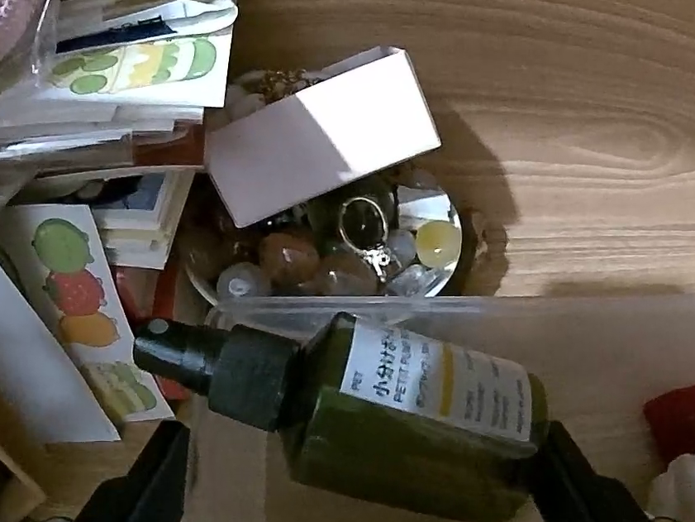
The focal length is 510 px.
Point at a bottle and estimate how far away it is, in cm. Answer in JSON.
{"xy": [392, 415], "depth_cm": 9.5}
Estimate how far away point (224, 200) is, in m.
0.160
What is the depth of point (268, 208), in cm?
16.3
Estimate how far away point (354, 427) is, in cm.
9.6
